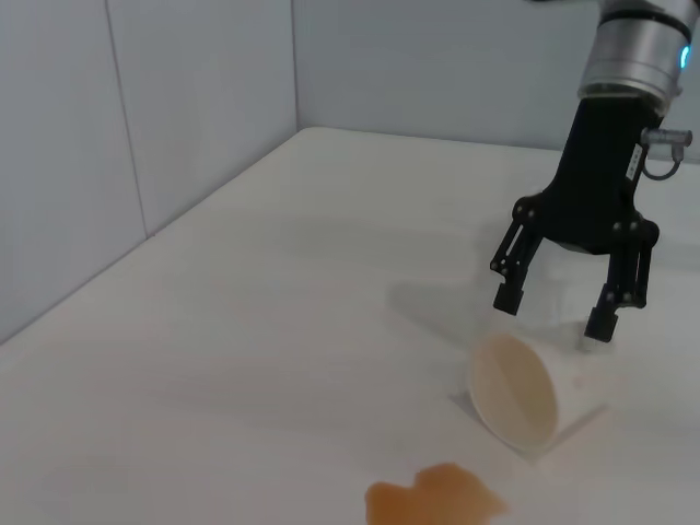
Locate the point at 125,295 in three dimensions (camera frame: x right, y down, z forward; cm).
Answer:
(-18.9, 2.7, 58.0)

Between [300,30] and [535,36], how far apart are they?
0.316 meters

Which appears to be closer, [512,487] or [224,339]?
[512,487]

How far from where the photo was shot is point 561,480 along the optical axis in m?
0.398

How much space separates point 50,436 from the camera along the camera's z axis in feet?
1.410

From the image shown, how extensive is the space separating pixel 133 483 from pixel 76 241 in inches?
10.24

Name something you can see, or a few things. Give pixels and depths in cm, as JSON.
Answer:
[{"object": "grey wall panel", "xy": [143, 109], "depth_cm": 64.3}, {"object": "cup", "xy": [525, 387], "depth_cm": 42.5}]

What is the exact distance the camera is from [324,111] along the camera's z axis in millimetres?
979

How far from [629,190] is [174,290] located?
1.226ft

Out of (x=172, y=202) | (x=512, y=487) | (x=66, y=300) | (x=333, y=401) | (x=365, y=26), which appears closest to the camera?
(x=512, y=487)

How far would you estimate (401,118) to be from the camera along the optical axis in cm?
94.8

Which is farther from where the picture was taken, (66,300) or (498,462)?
(66,300)

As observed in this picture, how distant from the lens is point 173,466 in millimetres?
408

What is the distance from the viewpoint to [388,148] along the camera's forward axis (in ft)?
3.006

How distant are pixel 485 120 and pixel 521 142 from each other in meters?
0.058

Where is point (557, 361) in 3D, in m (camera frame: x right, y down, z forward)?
(0.133, 0.060, 0.417)

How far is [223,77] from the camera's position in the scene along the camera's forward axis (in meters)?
0.773

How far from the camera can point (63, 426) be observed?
43.9cm
